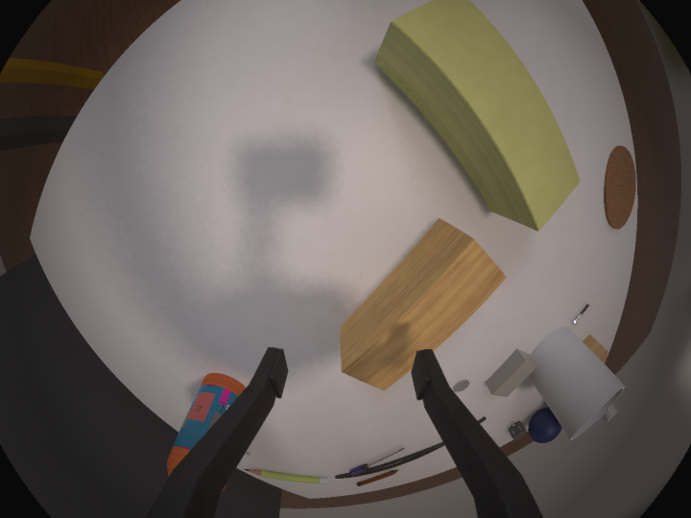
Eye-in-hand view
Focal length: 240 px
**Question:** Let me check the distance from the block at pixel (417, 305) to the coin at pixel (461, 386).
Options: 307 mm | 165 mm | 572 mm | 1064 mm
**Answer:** 165 mm

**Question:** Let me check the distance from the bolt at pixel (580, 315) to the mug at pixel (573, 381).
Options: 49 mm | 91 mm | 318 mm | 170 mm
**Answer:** 91 mm

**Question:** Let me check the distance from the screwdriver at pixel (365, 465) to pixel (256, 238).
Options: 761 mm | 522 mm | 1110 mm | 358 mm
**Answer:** 358 mm

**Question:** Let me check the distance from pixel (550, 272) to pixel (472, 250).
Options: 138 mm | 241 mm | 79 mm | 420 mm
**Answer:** 138 mm

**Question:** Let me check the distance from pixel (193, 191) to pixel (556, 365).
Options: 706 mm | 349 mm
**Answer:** 349 mm

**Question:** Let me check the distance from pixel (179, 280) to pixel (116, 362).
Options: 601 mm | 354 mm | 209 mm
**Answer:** 209 mm

